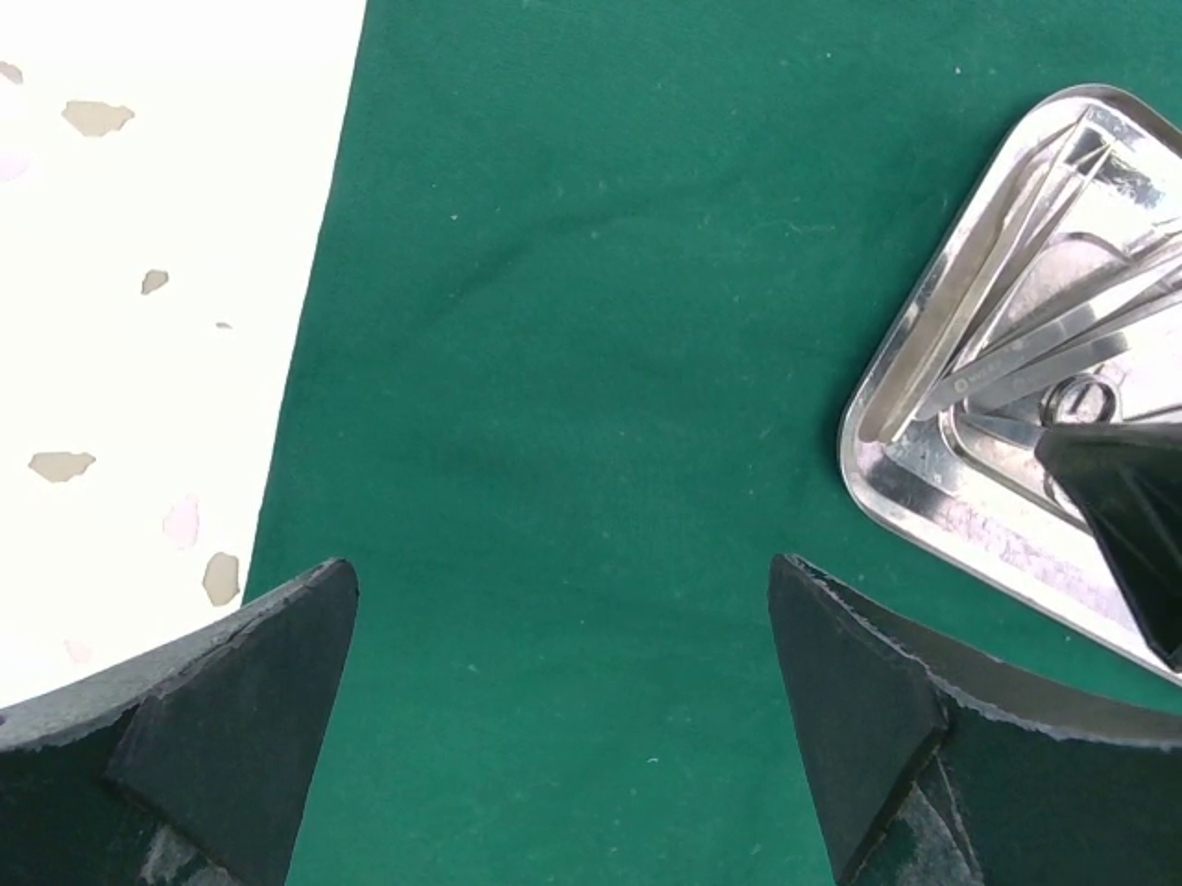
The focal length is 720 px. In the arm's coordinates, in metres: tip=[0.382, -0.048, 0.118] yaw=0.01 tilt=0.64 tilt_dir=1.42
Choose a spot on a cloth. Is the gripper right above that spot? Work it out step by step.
Cloth: at (630, 235)
Going straight down, the gripper lands at: (539, 459)
Offset right in the picture ≈ 0.030 m
Offset up in the picture ≈ 0.074 m
Picture right, in the arm's axes = (cos(yaw), sin(yaw)) = (cos(0.01), sin(0.01)) = (1.000, 0.010)
Picture up, in the arm's axes = (-sin(yaw), cos(yaw)) = (-0.010, 1.000)
Move = offset right * picture right + offset up * picture up = 0.030 * (1.000, 0.010) + 0.074 * (-0.010, 1.000) = (0.029, 0.074) m
New position = tip + move = (0.382, -0.048) + (0.029, 0.074) = (0.411, 0.026) m
Distance to move = sqrt(0.029^2 + 0.074^2) = 0.079 m
Lined up (within 0.02 m)? 0.079 >= 0.02, so no
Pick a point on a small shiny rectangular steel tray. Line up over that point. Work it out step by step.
Small shiny rectangular steel tray: at (1040, 322)
Going straight down, the gripper lands at: (539, 459)
Offset right in the picture ≈ 0.181 m
Offset up in the picture ≈ 0.047 m
Picture right, in the arm's axes = (cos(yaw), sin(yaw)) = (cos(0.01), sin(0.01)) = (1.000, 0.010)
Picture up, in the arm's axes = (-sin(yaw), cos(yaw)) = (-0.010, 1.000)
Move = offset right * picture right + offset up * picture up = 0.181 * (1.000, 0.010) + 0.047 * (-0.010, 1.000) = (0.181, 0.049) m
New position = tip + move = (0.382, -0.048) + (0.181, 0.049) = (0.563, 0.001) m
Distance to move = sqrt(0.181^2 + 0.049^2) = 0.188 m
Lined up to begin with (within 0.02 m)? 0.188 >= 0.02, so no
